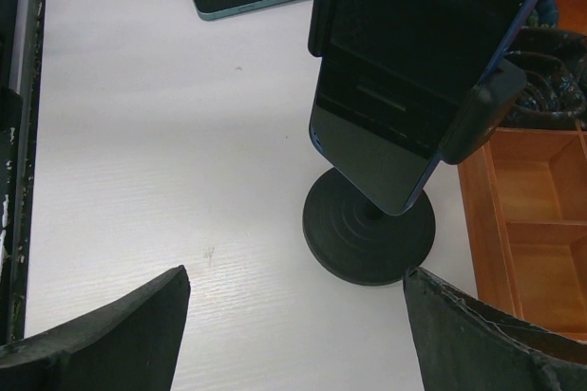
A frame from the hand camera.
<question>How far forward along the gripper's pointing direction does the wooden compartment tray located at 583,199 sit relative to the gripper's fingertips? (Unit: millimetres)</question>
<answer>About 150 mm.</answer>
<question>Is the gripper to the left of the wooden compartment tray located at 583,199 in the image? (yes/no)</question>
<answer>Yes.</answer>
